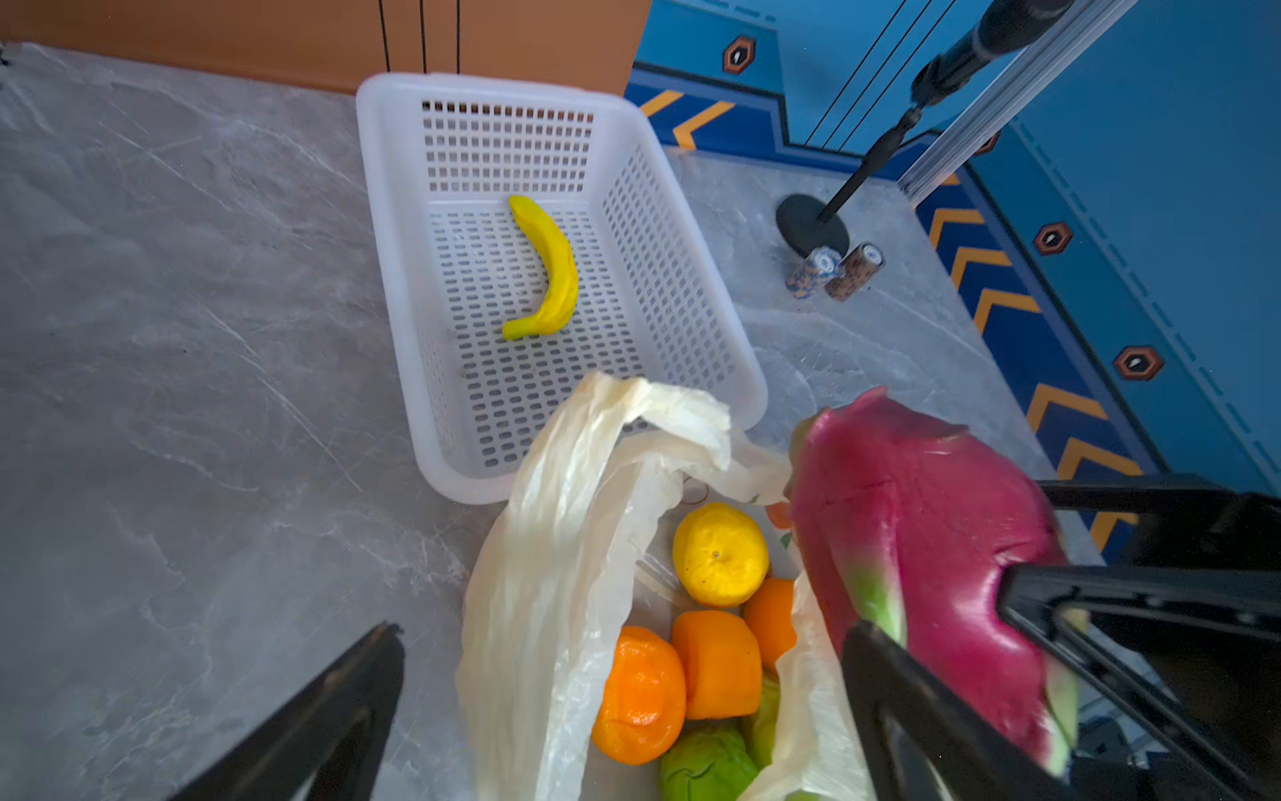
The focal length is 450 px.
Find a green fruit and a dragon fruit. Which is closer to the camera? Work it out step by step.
Green fruit: pixel (704, 769), depth ≈ 28.6 cm
Dragon fruit: pixel (918, 512), depth ≈ 15.0 cm
Compare the depths: 15.0 < 28.6
Closer to the camera: dragon fruit
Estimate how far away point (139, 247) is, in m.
0.357
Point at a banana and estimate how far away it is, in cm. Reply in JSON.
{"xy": [549, 240], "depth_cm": 43.8}
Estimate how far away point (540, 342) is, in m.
0.428
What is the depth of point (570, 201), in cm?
50.9
